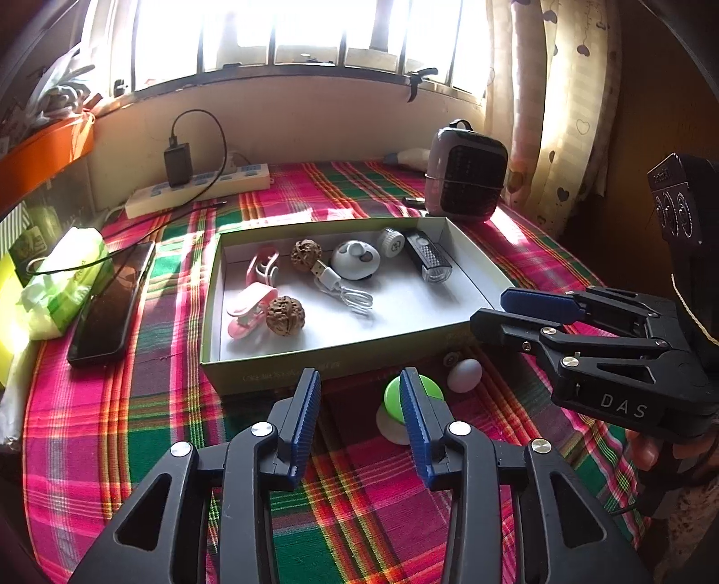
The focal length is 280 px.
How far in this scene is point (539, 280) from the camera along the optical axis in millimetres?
291

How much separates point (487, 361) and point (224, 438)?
19.2 centimetres

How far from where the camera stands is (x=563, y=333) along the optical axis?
99 mm

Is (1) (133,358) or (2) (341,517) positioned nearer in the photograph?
(2) (341,517)

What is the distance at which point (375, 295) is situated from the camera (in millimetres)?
235

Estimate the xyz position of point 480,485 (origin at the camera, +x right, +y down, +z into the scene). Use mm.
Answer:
(29, 44, 52)

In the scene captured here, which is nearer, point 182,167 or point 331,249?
point 331,249

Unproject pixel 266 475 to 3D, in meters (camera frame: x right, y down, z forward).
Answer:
(-0.026, 0.048, 0.064)

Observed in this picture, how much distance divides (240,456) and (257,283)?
155 millimetres

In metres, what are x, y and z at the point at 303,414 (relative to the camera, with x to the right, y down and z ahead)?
(-0.019, 0.037, 0.088)

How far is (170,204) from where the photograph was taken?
33.7 cm

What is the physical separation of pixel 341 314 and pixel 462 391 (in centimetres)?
10.7

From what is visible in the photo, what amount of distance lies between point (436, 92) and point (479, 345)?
0.60 meters

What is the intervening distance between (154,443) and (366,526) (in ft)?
0.44

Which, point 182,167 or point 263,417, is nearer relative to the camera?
point 263,417

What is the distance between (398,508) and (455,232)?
0.26m

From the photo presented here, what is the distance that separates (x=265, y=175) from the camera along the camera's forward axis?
1.237 feet

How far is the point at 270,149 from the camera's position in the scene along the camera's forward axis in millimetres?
463

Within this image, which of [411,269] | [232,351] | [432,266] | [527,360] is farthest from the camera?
[411,269]

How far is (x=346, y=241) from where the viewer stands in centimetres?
27.1

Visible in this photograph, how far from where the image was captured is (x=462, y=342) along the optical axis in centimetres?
19.6

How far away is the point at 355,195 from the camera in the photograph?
399 millimetres

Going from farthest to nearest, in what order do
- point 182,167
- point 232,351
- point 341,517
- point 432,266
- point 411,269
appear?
point 182,167
point 411,269
point 432,266
point 232,351
point 341,517
